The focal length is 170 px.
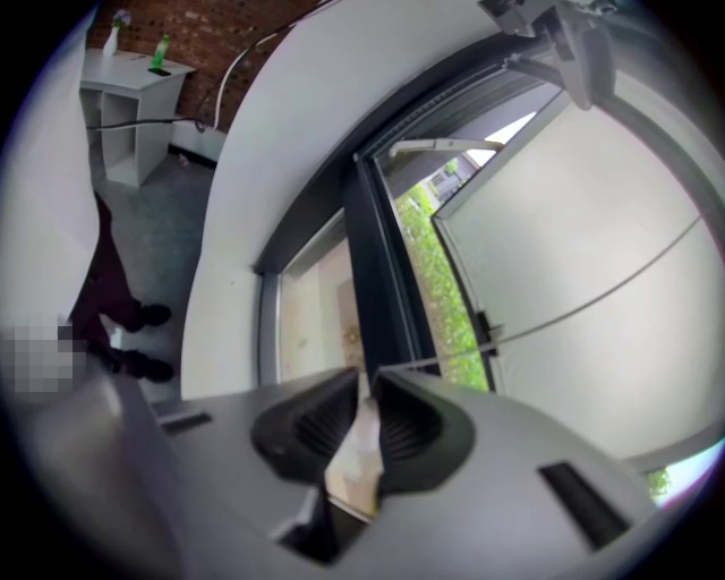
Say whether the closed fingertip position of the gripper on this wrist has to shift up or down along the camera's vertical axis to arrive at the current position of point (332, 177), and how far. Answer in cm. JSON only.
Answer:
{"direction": "up", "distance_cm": 33.8}

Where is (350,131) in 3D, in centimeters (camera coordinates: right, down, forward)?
(-3.5, -36.9, 32.8)

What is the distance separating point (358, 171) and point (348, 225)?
5.03 inches

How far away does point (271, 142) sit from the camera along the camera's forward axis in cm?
30.8

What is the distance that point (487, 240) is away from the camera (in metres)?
0.40

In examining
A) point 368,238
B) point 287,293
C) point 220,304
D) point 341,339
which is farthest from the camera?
point 341,339

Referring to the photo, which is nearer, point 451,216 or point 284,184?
point 284,184

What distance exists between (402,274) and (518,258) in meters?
0.35

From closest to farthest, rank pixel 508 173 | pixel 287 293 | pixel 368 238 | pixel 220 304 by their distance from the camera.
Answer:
pixel 368 238
pixel 508 173
pixel 220 304
pixel 287 293

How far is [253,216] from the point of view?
50.1 centimetres

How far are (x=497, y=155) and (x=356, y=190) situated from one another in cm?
39.7

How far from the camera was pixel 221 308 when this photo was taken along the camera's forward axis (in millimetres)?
592

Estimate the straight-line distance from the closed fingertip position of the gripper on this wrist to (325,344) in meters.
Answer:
0.88

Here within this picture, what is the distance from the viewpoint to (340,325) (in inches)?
40.06

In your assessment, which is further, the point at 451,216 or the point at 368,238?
the point at 451,216

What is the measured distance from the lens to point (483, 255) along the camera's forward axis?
1.364 ft

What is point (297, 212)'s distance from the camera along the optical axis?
49.6 cm

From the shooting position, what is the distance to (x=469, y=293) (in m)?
0.41

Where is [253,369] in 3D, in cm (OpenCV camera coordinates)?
(-45.7, 34.5, 58.3)

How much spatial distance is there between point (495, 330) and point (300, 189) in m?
0.66

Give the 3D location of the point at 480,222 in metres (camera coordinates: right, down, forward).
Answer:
(0.333, -0.181, 0.420)

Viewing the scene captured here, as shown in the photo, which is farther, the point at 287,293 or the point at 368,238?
the point at 287,293

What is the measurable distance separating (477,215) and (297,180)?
1.753 ft

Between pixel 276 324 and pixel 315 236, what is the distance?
42.1 cm

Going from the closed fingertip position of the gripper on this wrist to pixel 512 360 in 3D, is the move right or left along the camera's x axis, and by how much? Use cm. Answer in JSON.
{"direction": "right", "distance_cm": 36.7}

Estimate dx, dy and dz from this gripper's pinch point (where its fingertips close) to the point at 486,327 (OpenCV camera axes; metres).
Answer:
(0.307, 0.052, 0.257)

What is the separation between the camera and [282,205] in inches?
19.44
